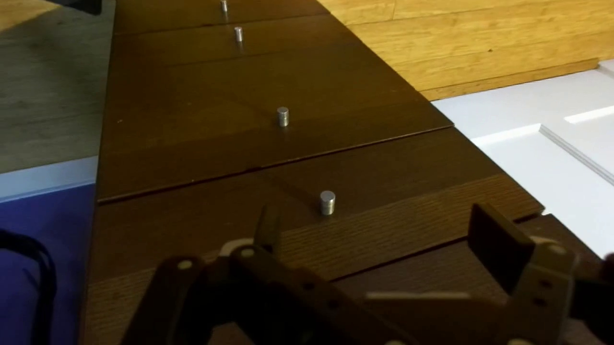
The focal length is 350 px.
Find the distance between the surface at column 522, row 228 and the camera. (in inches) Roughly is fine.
11 inches.
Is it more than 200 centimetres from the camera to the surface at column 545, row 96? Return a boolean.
False
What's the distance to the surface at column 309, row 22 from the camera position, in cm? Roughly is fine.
55 centimetres.
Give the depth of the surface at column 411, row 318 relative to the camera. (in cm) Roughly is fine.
9 centimetres.
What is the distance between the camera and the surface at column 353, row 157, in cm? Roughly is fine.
32 centimetres.
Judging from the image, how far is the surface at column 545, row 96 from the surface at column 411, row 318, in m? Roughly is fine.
1.35 metres.
